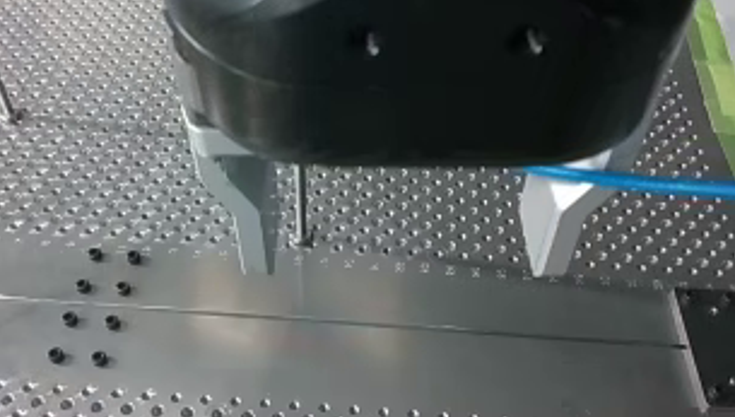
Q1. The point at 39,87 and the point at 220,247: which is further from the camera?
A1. The point at 39,87.

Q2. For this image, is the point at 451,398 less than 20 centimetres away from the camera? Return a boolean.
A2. False

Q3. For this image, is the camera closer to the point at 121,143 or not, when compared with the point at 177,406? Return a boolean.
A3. False

